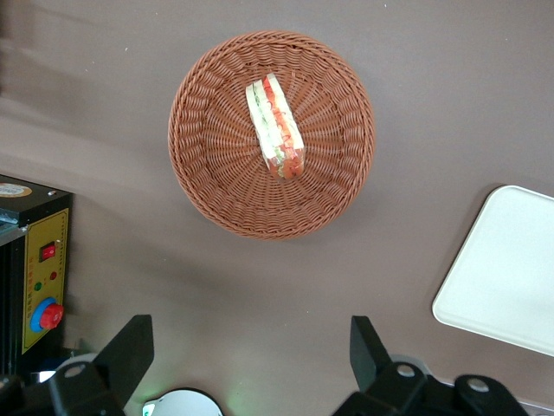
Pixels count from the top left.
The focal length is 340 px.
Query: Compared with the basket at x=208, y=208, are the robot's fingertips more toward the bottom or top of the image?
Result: bottom
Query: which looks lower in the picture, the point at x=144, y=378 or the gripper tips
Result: the point at x=144, y=378
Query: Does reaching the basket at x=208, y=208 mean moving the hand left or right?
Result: left
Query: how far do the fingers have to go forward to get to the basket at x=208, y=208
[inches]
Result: 13.7
